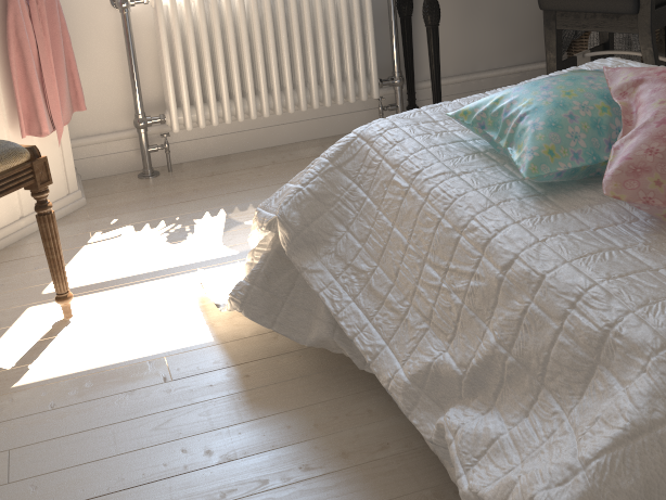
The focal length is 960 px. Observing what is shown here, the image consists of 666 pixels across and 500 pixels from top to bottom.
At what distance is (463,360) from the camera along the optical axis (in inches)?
57.5

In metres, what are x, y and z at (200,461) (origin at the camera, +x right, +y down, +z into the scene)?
(-0.25, 0.39, 1.86)

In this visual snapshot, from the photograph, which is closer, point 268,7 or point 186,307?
point 186,307

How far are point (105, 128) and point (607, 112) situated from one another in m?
2.28

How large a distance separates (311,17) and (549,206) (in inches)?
84.4

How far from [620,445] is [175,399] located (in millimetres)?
1198

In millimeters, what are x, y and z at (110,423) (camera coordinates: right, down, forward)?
(-448, 343, 2008)

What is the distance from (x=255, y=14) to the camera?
331cm

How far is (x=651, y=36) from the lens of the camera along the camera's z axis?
9.32ft

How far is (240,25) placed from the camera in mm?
3316

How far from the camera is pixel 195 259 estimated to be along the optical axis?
2.73 m

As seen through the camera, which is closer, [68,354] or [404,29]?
[68,354]

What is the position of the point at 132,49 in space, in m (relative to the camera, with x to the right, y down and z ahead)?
(-0.70, -0.69, 3.28)

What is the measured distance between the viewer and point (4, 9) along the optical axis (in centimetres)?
282

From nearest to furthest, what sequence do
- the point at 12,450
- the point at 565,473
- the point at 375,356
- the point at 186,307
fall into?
the point at 565,473 → the point at 375,356 → the point at 12,450 → the point at 186,307

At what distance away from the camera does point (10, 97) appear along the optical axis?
2.90 meters

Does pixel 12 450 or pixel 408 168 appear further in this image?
pixel 12 450

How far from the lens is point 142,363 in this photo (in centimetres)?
222

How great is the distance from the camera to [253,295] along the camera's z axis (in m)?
2.08

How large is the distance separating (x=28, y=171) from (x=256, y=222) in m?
0.56

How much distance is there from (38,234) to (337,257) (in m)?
1.44

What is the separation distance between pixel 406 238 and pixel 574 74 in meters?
0.43

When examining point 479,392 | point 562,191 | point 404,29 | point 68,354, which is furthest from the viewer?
point 404,29
